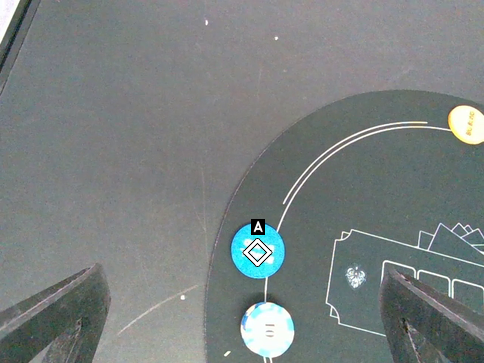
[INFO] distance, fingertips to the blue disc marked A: 171 mm
